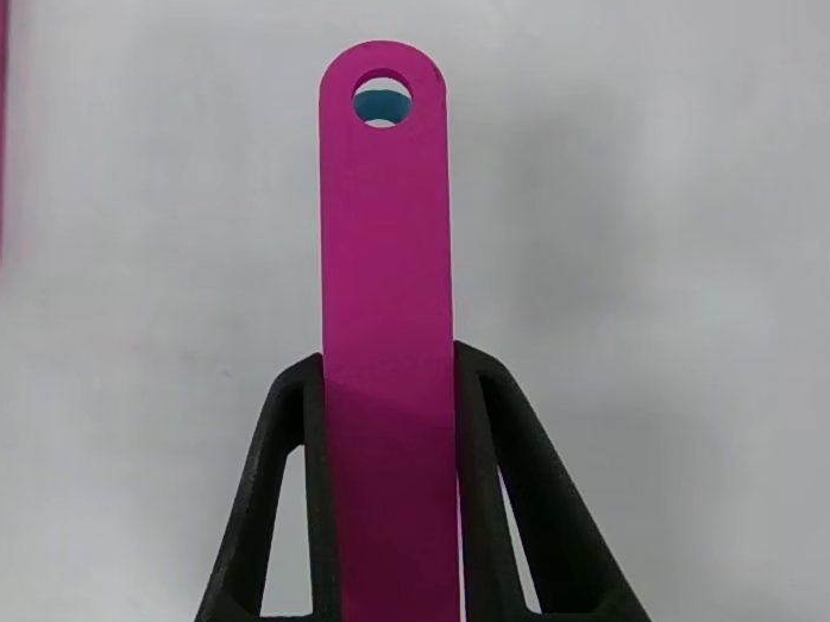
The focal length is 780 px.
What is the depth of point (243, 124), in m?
0.182
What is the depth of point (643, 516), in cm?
16.9
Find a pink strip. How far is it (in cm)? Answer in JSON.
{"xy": [388, 330], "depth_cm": 11.8}
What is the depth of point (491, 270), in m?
0.176
